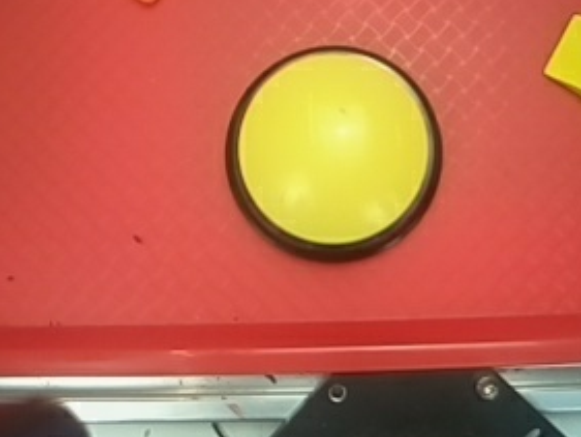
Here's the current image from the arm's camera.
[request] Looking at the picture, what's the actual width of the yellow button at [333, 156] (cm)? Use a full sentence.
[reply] To fit around the yellow button at [333, 156], the fingers should spread 8.0 cm.
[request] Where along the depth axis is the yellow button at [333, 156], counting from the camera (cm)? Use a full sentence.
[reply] The distance from the camera to the yellow button at [333, 156] is 25.5 cm.
